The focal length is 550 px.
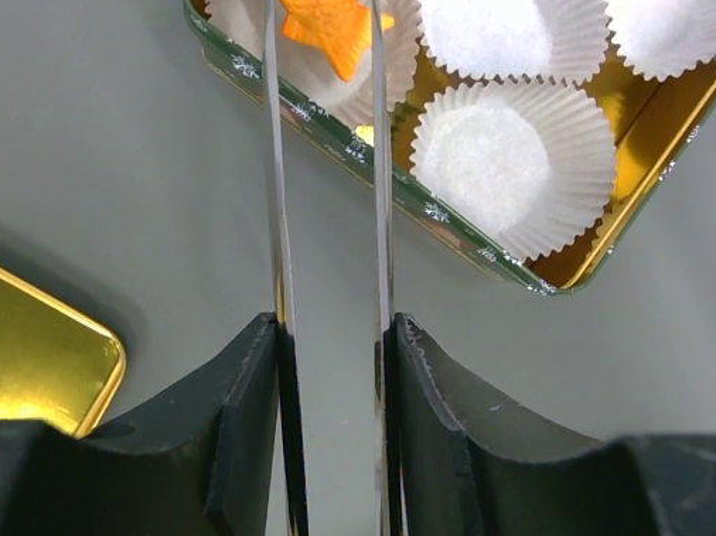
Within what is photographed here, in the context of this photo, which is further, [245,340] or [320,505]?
[320,505]

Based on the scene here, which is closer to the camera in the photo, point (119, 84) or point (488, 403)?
point (488, 403)

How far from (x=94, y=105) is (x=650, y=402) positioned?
0.27 metres

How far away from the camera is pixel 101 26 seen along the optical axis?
0.21 meters

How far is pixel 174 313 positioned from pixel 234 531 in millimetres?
154

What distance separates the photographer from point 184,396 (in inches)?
3.50

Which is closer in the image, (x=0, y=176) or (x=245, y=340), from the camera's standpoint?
(x=245, y=340)

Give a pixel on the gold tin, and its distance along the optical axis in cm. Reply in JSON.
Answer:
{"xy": [467, 249], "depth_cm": 21.3}

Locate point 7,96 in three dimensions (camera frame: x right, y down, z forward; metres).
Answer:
(-0.136, -0.067, 0.205)

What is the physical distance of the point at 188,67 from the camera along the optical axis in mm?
214

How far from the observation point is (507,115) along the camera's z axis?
0.690 feet

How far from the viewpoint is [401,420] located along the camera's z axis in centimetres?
12.5

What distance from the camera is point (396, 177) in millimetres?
194

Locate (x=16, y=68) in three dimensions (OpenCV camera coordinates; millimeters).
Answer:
(-132, -77, 205)

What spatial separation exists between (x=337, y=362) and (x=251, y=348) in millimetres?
123

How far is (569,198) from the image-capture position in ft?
0.71

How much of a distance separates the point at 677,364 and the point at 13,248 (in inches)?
11.45

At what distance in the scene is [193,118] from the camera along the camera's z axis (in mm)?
216
